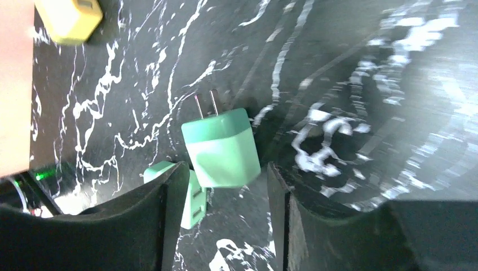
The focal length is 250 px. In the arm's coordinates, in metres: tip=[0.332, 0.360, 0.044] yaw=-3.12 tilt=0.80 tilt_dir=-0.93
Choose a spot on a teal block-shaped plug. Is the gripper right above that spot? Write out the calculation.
Teal block-shaped plug: at (194, 204)
Going straight down, the gripper lands at: (226, 166)
Offset right in the picture ≈ -0.037 m
Offset up in the picture ≈ -0.041 m
Picture right, in the arm's axes = (cos(yaw), sin(yaw)) = (cos(-3.12), sin(-3.12)) = (-1.000, -0.022)
Picture up, in the arm's axes = (-sin(yaw), cos(yaw)) = (0.022, -1.000)
Move = offset right · picture right + offset up · picture up = -0.037 · (-1.000, -0.022) + (-0.041) · (0.022, -1.000) = (0.036, 0.042) m
Target = tip + move = (0.332, 0.360) + (0.036, 0.042) = (0.368, 0.402) m
Distance to move = √(0.036² + 0.042²) = 0.055 m
Lined up (within 0.02 m)? 0.055 ≥ 0.02, so no
